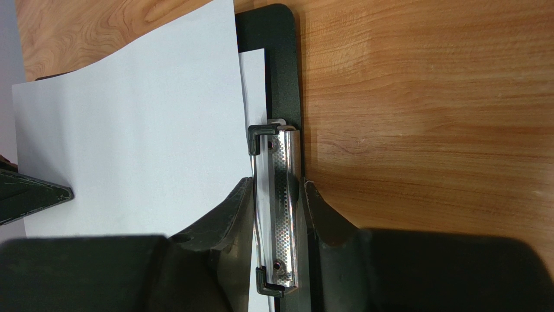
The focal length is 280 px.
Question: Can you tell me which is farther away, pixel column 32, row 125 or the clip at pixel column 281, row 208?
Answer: pixel column 32, row 125

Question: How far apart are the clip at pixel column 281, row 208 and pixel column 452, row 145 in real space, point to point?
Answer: 0.09 m

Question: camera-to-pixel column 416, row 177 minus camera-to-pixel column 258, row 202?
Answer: -0.04 m

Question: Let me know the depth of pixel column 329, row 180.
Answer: 0.15 m

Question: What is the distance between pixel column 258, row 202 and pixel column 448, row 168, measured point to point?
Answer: 0.10 m

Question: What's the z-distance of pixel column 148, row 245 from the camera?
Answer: 0.04 m

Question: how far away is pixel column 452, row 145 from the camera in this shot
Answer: 0.11 m

